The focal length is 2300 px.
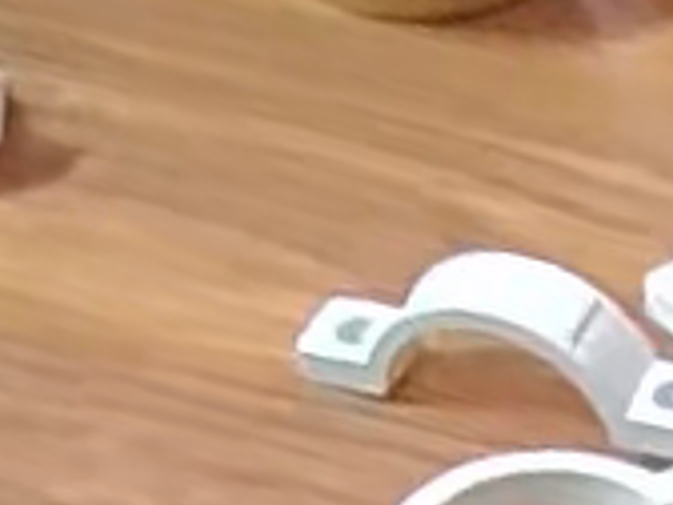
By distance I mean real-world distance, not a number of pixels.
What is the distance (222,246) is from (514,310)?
0.307 ft

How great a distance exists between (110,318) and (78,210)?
4.2 cm

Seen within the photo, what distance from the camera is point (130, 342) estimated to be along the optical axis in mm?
488

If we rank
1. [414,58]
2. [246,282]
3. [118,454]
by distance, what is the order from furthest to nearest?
1. [414,58]
2. [246,282]
3. [118,454]

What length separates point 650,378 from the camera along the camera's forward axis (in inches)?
17.32

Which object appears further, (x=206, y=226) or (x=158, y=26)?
(x=158, y=26)

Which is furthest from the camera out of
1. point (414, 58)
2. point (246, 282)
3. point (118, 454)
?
point (414, 58)

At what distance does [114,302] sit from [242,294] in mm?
27

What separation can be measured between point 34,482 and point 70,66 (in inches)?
6.42

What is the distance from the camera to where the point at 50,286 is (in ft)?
1.66

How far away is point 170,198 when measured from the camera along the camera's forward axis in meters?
0.53

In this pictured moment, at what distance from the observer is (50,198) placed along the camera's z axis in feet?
1.75

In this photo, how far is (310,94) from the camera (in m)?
0.57

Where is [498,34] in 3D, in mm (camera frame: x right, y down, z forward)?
(42, -57, 598)

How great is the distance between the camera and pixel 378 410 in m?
0.46

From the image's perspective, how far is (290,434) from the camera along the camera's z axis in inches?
18.03

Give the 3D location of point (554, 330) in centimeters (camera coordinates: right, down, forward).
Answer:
(4.1, 1.5, 43.6)

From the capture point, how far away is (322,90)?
572 millimetres

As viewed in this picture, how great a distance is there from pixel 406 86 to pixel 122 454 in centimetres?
15.4

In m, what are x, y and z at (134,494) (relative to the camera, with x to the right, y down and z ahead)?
(-0.038, 0.046, 0.446)

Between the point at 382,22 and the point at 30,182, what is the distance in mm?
110

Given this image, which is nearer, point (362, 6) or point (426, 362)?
point (426, 362)

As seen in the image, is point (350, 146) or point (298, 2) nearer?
point (350, 146)
